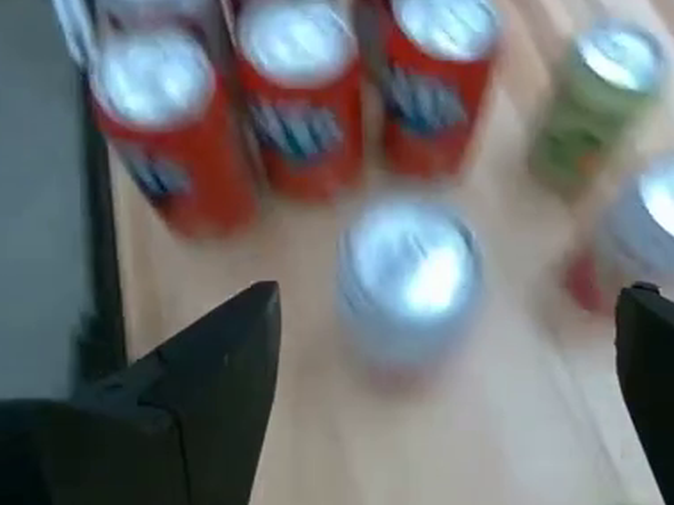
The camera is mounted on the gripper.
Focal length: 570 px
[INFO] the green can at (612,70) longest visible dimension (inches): 5
